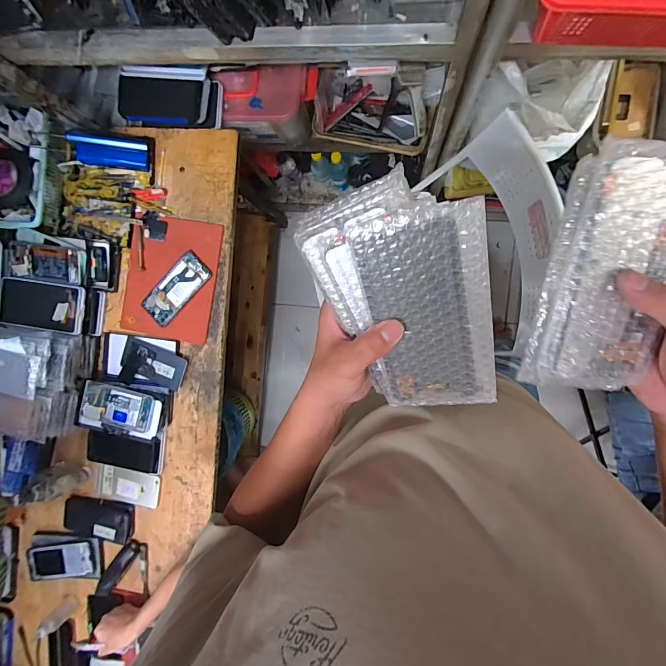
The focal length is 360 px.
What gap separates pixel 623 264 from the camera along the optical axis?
25.6 cm

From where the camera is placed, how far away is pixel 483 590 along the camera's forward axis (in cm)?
20.0

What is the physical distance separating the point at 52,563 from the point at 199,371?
535 mm

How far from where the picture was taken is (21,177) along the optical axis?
744 mm

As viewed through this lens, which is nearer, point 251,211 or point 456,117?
point 456,117

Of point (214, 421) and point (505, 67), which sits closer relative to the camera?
point (505, 67)

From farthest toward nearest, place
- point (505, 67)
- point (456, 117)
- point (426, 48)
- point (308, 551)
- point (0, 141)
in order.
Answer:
point (0, 141) > point (456, 117) > point (505, 67) > point (426, 48) > point (308, 551)

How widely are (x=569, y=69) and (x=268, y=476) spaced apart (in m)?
0.85

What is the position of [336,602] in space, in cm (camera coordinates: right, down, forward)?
(0.2, 14.9, 20.1)

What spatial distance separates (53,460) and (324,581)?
0.86m

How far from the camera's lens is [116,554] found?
0.78m

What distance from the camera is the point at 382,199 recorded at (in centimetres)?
24.9

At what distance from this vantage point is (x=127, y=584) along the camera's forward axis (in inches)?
30.58

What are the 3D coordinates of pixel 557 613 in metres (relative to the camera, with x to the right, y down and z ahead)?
(0.117, 0.146, 0.190)

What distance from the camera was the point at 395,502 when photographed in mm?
255

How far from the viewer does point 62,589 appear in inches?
31.74

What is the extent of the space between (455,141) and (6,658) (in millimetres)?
1447

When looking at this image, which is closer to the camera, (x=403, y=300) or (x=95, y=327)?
(x=403, y=300)

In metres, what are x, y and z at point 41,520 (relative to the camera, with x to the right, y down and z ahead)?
(-0.646, 0.417, 0.807)

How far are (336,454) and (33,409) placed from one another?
636 mm

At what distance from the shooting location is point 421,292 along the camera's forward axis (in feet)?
0.86

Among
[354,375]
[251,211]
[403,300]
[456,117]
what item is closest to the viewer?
[403,300]

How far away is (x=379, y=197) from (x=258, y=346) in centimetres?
112.6
